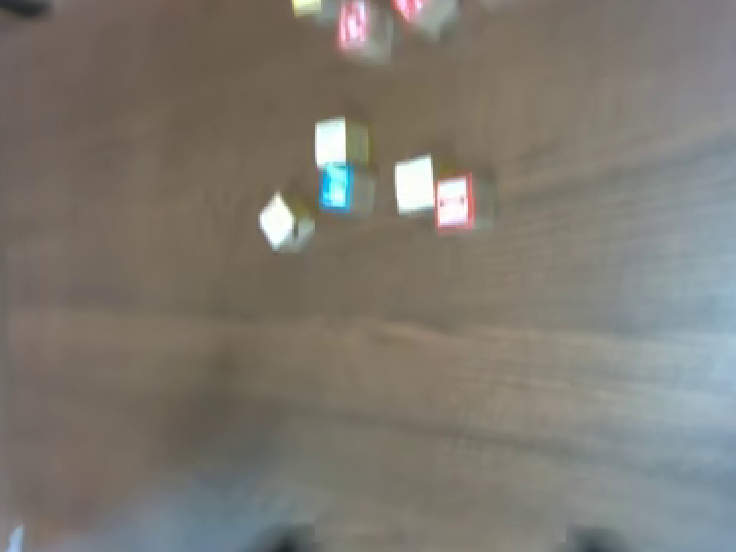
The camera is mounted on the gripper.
* **the small pale block at x=286, y=222 measured width:** 4 cm
* **depth to the small pale block at x=286, y=222:** 51 cm
